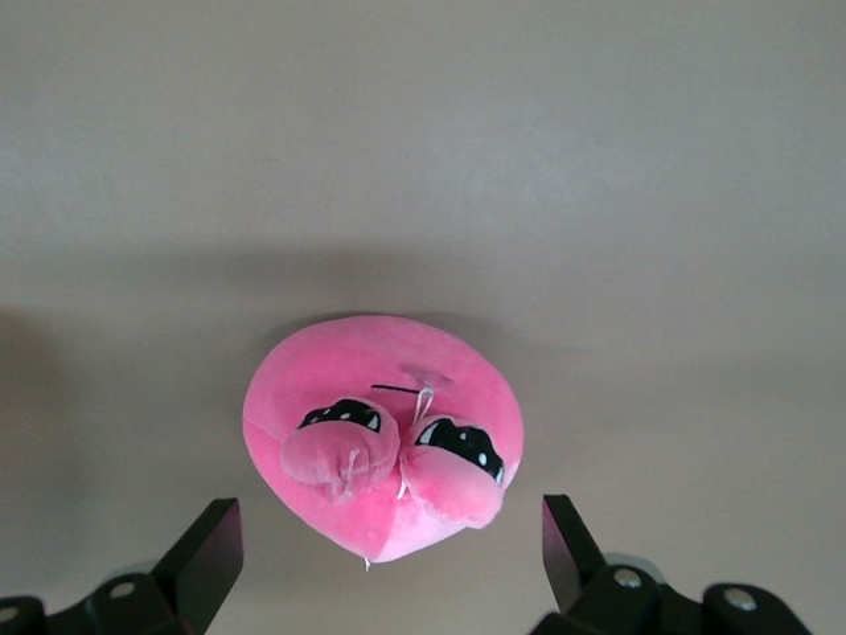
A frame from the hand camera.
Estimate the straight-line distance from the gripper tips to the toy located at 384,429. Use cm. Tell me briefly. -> Distance from the claw tips to the toy located at 384,429 is estimated at 8.1 cm.
